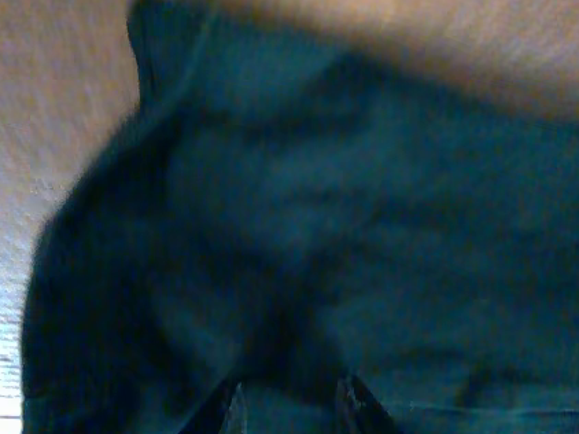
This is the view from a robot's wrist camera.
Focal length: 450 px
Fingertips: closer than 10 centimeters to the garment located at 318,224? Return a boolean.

true

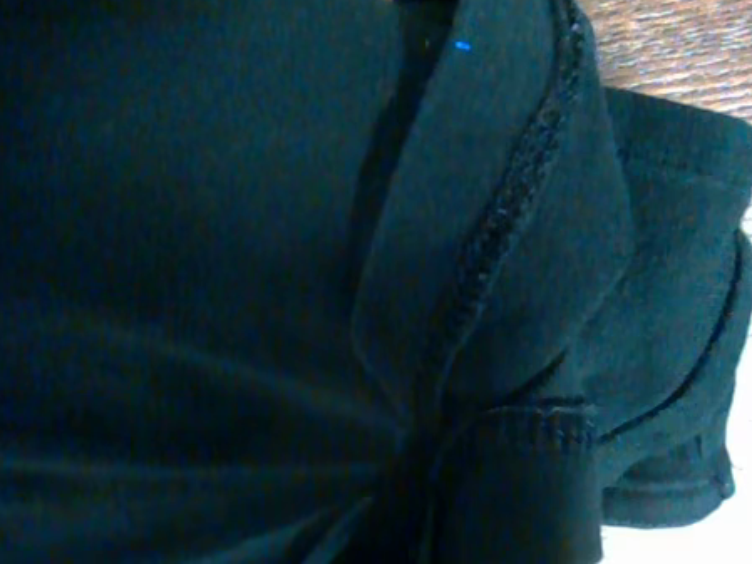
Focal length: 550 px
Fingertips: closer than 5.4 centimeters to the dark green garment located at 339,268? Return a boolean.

true

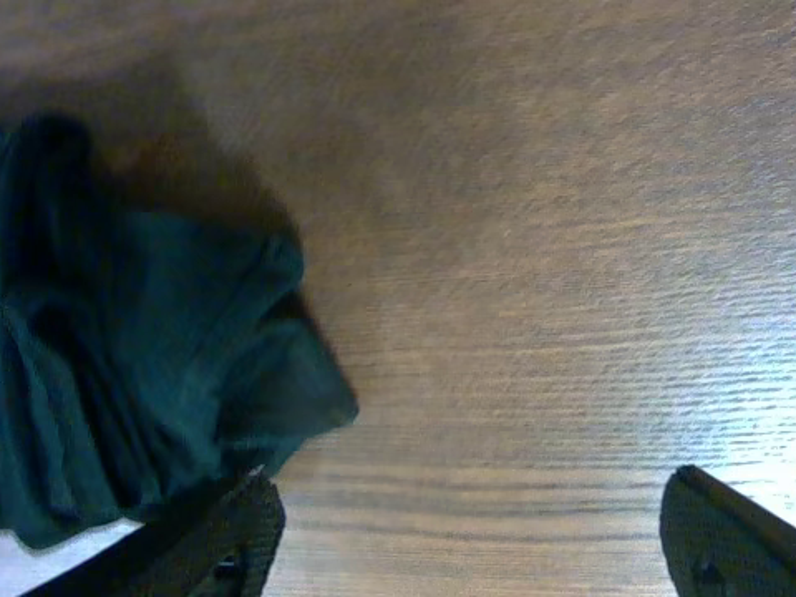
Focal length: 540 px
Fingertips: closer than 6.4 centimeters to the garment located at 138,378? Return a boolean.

false

